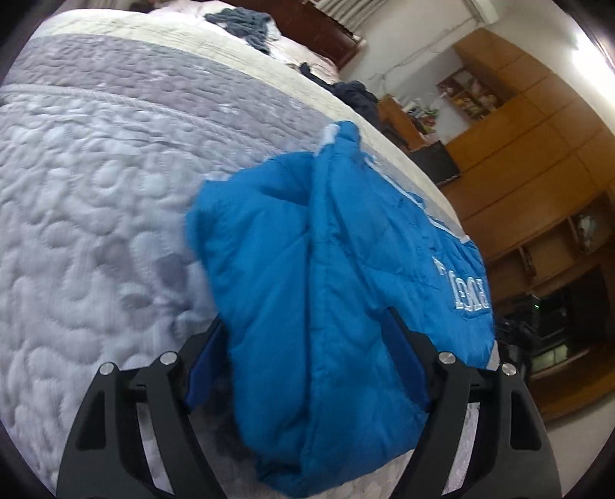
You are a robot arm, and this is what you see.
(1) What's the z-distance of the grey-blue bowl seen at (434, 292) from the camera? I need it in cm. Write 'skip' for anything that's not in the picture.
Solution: skip
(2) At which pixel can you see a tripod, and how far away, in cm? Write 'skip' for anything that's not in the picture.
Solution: skip
(3) Where in the image can you see a blue puffer jacket? Write 'skip' for anything that's not in the picture.
Solution: (307, 250)
(4) Tell me how far into the scene the surface at (344, 370) sits, measured from the camera. I need it in cm.
Solution: The distance from the camera to the surface at (344, 370) is 10.0 centimeters.
